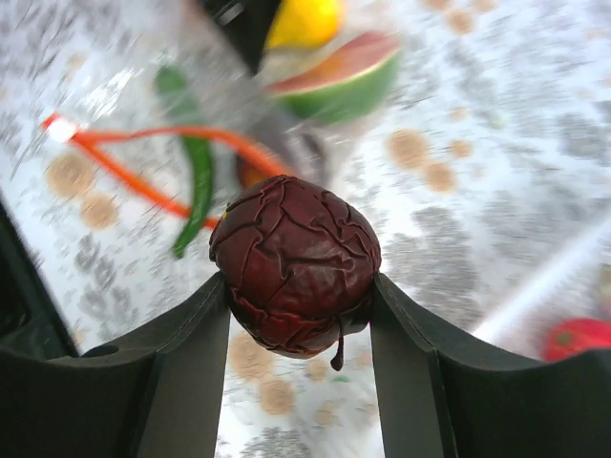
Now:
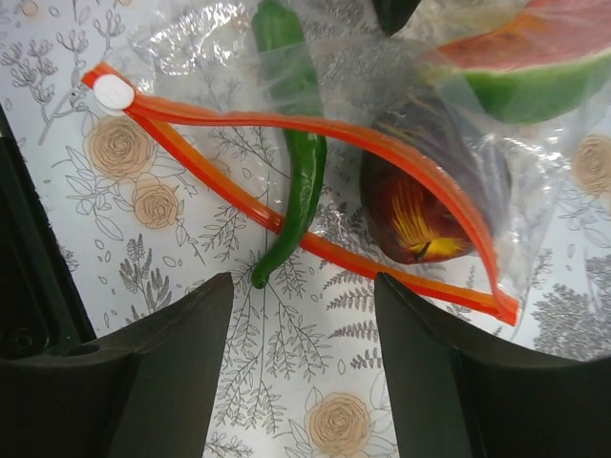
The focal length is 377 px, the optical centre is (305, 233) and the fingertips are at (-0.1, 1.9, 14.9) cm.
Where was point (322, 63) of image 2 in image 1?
[209, 103]
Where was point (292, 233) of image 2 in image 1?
[196, 218]
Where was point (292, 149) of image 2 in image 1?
[193, 163]
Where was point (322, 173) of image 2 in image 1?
[211, 174]
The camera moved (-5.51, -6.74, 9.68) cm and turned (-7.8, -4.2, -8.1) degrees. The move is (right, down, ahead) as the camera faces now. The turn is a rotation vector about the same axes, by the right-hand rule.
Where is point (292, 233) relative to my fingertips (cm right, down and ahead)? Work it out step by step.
In image 1: (196, 218)
Lens distortion: small
With the camera's turn undone = (196, 218) rotated by (7.8, 4.2, 8.1) degrees = (231, 154)
Shift in y = 154 - 233 = -79 px
Pixels from centre = 154 - 233 = -79 px
Depth = (focal length · move down - pixels from centre · move ahead) / shift = (377 · (-6.74) - (-79) · 9.68) / (-79) = (-2540.98 - (-764.72)) / (-79) = -1776.26 / (-79) = 22.5 cm
Right of the camera = (x - centre x) · depth / focal length = (292 - 305) · 22.5 / 377 = -0.8 cm
Down from the camera = (y - centre y) · depth / focal length = (233 - 233) · 22.5 / 377 = 0.0 cm
Offset = (right, down, depth) - fingertips = (-0.8, 0.0, 22.5) - (-0.1, 1.9, 14.9) = (-0.7, -1.9, 7.6) cm
Between the fingers? no
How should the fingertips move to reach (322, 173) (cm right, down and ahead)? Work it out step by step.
In image 1: (211, 174)
Lens distortion: small
With the camera's turn undone = (211, 174) rotated by (7.8, 4.2, 8.1) degrees = (250, 110)
Shift in x = 250 - 322 = -72 px
Pixels from centre = 250 - 305 = -55 px
Depth = (focal length · move right - pixels from centre · move ahead) / shift = (377 · (-5.51) - (-55) · 9.68) / (-72) = (-2077.27 - (-532.4)) / (-72) = -1544.87 / (-72) = 21.5 cm
Right of the camera = (x - centre x) · depth / focal length = (322 - 305) · 21.5 / 377 = 1.0 cm
Down from the camera = (y - centre y) · depth / focal length = (173 - 233) · 21.5 / 377 = -3.4 cm
Offset = (right, down, depth) - fingertips = (1.0, -3.4, 21.5) - (-0.1, 1.9, 14.9) = (1.1, -5.3, 6.6) cm
Between the fingers? no
